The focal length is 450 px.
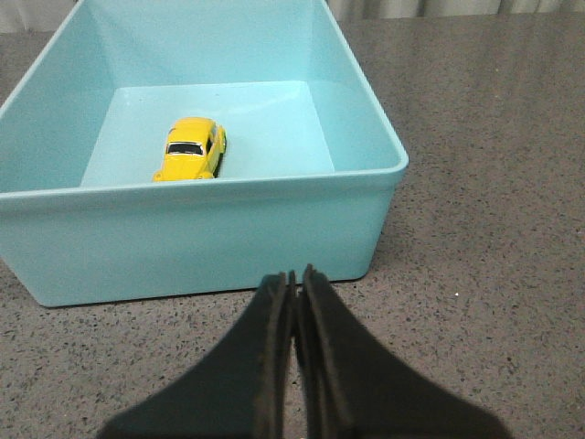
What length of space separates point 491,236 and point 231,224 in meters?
0.207

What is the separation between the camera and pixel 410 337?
10.96 inches

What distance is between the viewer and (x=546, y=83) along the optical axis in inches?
21.15

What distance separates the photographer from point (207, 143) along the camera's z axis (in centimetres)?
36.9

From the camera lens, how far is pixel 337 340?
8.3 cm

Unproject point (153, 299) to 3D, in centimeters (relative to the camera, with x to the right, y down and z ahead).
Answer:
(-9.2, 6.6, 29.7)

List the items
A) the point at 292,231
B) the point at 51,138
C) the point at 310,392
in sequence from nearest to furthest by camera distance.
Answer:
the point at 310,392 → the point at 292,231 → the point at 51,138

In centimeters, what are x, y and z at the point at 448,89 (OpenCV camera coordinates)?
(18.1, -12.8, 52.5)

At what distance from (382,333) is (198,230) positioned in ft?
0.428

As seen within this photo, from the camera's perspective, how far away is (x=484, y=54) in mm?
600

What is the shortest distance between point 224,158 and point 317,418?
0.346 metres

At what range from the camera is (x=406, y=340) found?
27.7 centimetres

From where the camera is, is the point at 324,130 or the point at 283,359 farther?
the point at 324,130

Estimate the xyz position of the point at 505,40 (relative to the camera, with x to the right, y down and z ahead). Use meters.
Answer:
(0.299, -0.223, 0.635)

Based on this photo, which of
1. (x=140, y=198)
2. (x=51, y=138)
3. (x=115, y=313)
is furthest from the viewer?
(x=51, y=138)

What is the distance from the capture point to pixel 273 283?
113 mm

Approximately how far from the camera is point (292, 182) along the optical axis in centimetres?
23.4

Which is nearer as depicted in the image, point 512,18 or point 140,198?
point 140,198

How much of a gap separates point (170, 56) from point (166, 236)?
30.4cm

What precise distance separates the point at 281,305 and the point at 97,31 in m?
0.451

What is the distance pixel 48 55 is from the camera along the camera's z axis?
0.347 metres

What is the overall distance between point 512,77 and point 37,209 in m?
0.532

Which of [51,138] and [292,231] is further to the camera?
[51,138]
